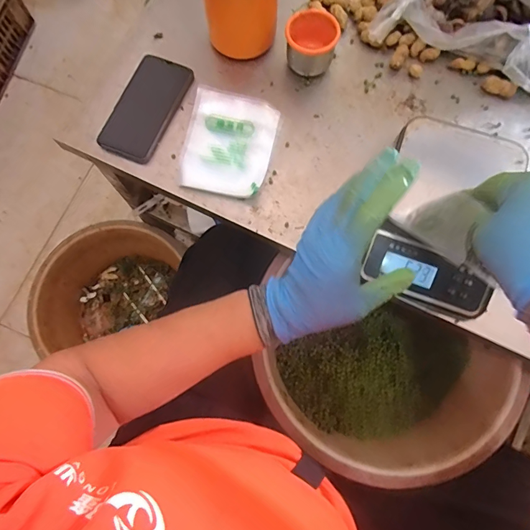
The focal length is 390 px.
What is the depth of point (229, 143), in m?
0.506
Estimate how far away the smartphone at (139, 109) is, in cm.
53.6
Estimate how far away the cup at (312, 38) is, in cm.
53.4
